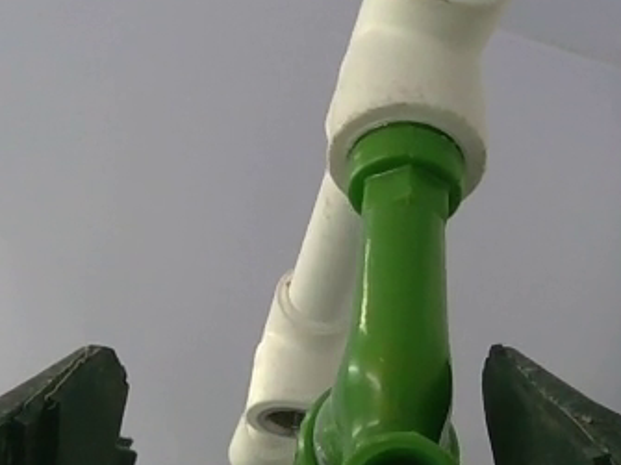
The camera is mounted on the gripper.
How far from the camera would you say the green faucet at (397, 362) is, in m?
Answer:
0.128 m
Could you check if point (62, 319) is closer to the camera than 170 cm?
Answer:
yes
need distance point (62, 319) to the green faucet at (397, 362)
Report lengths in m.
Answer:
0.603 m
